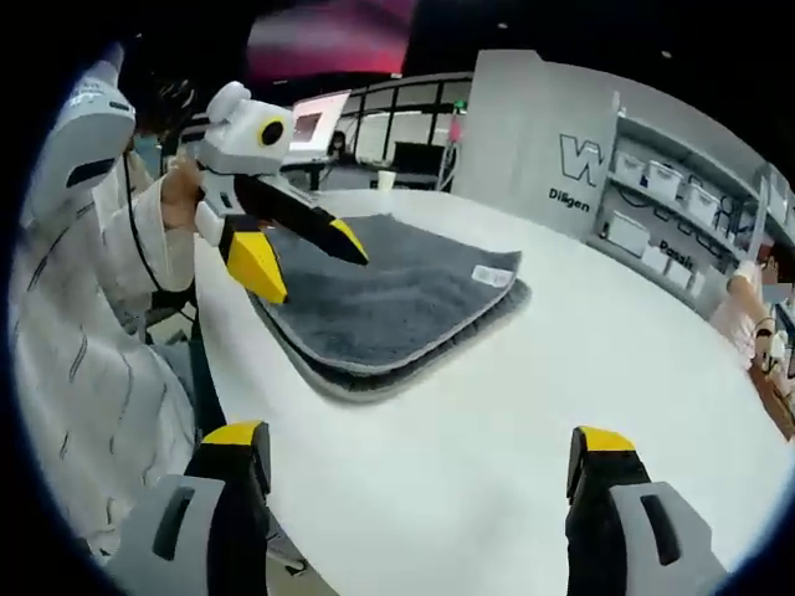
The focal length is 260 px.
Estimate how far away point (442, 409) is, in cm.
17.5
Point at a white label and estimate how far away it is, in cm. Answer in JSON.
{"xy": [498, 278], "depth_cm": 33.7}
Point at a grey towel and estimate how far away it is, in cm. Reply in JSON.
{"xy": [360, 328], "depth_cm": 21.5}
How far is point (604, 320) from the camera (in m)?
0.335
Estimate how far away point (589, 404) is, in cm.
18.9
